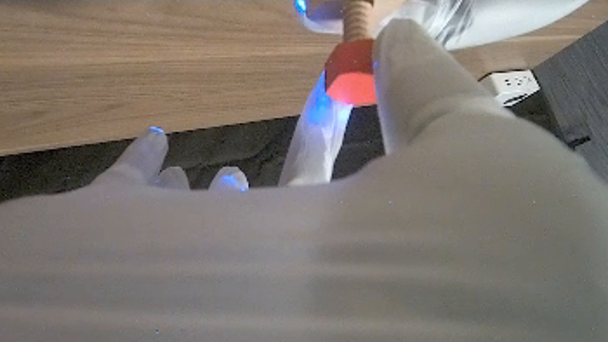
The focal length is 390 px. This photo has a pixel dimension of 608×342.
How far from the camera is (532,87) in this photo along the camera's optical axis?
86.3 cm

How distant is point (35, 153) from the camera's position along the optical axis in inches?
17.43

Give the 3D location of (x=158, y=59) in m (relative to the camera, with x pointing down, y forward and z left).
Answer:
(-0.107, 0.381, 0.152)

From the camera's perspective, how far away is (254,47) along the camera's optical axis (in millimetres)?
430

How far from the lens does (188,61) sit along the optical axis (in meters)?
0.403

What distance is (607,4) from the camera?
0.714 m

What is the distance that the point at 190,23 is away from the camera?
0.351m

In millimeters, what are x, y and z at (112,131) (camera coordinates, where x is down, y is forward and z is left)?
(-48, 468, 250)

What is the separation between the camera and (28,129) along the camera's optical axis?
0.395 metres

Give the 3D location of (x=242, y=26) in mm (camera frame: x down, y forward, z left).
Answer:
(-137, 388, 65)

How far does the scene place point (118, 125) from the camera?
463mm

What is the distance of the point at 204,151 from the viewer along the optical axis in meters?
0.557
